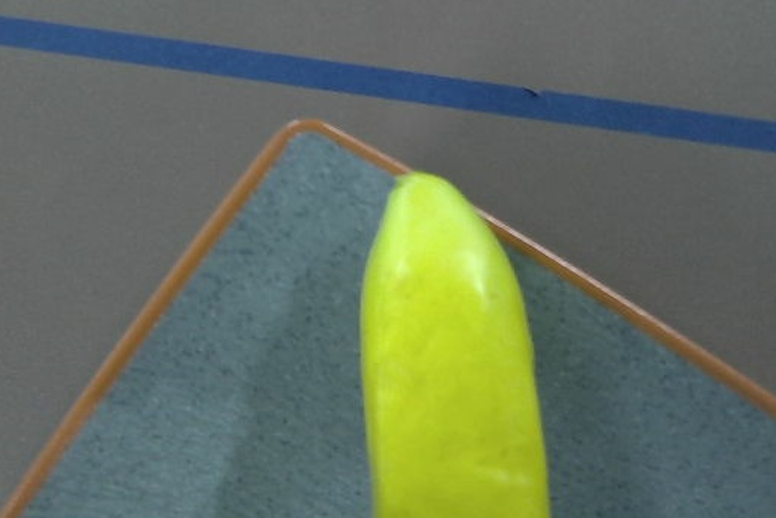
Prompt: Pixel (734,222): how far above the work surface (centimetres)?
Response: 0 cm

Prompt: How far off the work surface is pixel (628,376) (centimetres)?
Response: 5 cm

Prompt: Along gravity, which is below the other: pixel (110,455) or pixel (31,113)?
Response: pixel (31,113)

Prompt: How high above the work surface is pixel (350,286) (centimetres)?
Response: 5 cm

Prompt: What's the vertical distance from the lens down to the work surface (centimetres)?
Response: 23 cm

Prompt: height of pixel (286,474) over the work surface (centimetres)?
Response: 4 cm

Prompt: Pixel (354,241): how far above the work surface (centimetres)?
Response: 6 cm

